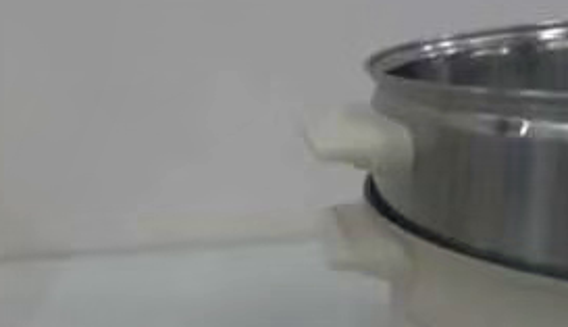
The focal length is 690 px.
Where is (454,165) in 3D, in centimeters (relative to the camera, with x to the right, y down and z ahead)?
(7.3, 0.1, 32.5)

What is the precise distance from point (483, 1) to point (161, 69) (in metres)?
0.32

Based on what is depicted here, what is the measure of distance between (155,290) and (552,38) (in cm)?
38.7

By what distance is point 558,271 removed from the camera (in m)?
0.30

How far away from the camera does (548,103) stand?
293mm

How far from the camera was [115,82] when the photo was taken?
70.0cm

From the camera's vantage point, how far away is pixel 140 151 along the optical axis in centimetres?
71.9

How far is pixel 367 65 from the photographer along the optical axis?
16.82 inches

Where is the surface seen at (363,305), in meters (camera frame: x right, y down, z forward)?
(0.064, 0.120, 0.603)

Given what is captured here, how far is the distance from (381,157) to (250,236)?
419mm

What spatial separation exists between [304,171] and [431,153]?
1.344 feet

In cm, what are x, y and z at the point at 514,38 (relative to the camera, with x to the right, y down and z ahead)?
(14.8, -8.2, 49.5)

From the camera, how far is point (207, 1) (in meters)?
0.69

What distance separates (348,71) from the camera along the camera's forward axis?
2.358ft

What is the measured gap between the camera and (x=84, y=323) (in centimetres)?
58.4

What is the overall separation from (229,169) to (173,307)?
0.584 ft

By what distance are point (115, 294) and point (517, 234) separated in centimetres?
42.4

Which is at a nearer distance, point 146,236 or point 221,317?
point 221,317

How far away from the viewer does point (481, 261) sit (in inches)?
12.63
